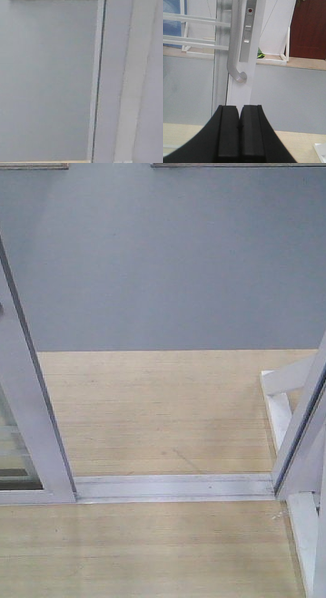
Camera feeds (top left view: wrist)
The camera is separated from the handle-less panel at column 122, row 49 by 513 mm.
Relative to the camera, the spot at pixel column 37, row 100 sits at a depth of 1779 mm.
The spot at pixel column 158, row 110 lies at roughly 574 mm from the camera.
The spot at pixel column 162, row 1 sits 486 mm from the camera.
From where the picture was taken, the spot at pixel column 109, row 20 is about 490 mm away.
